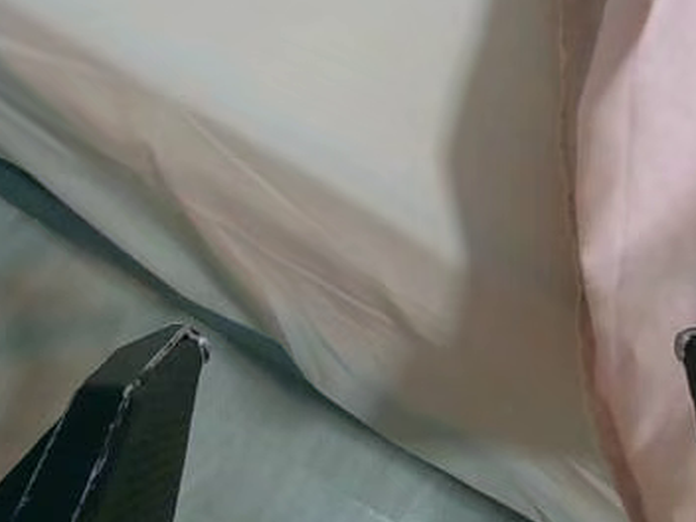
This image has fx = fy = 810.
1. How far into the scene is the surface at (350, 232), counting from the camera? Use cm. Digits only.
35
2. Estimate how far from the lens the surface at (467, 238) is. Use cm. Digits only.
33
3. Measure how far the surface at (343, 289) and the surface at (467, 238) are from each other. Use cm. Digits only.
6
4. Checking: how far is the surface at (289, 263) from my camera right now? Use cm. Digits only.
37
